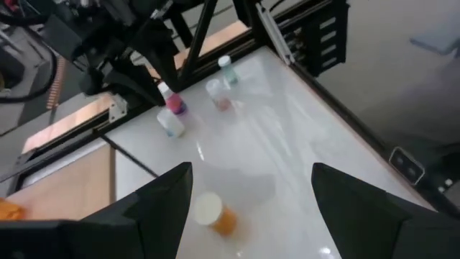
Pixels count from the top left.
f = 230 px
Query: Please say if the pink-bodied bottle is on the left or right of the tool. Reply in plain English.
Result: Relative to the end effector, the pink-bodied bottle falls on the left.
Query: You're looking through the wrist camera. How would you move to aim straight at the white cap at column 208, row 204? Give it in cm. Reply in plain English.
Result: In the wrist camera view, aligning the jaws with the white cap at column 208, row 204 takes a move of 4.3 cm to the left and 14.6 cm down.
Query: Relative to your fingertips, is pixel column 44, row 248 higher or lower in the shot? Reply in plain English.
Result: In the shot, pixel column 44, row 248 appears lower than the fingertips.
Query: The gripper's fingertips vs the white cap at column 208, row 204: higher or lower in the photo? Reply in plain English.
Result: In the photo, the gripper's fingertips appear higher than the white cap at column 208, row 204.
